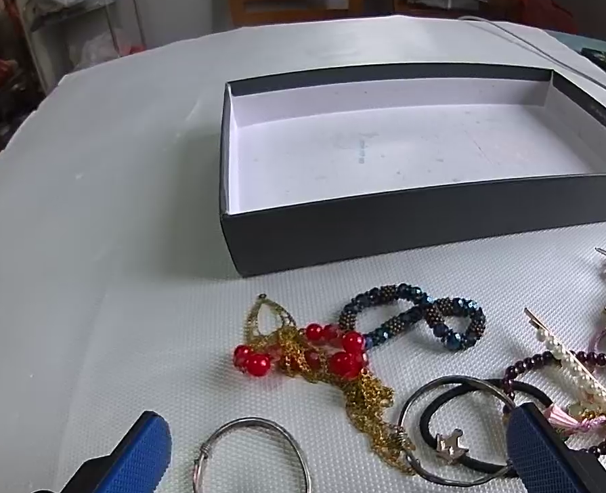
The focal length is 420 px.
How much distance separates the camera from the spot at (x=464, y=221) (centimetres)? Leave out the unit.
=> 20.4
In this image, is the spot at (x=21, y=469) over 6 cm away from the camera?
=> Yes.
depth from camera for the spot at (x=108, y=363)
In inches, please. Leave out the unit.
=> 7.1
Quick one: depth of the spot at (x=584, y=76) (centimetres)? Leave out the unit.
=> 41.5
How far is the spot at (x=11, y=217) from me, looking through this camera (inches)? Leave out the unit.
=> 11.3
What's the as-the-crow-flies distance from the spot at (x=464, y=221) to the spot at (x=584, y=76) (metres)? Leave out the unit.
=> 0.406
